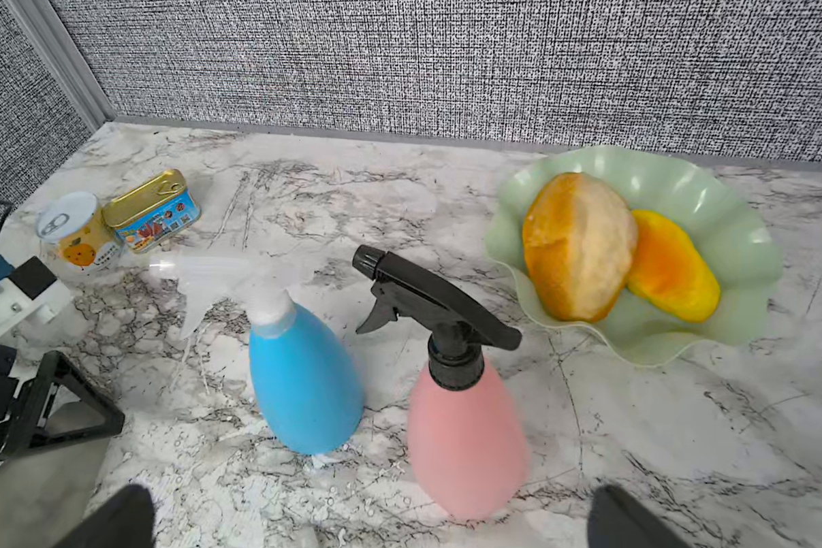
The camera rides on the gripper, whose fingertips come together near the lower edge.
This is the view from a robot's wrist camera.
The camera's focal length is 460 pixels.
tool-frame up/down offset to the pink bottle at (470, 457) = Down 0.144 m.
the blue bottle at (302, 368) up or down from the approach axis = Down.
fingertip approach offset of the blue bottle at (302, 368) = 0.190 m.
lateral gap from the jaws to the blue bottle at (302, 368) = Left 0.053 m.
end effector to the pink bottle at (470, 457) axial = 0.141 m.
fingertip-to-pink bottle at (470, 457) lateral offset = Right 0.058 m.
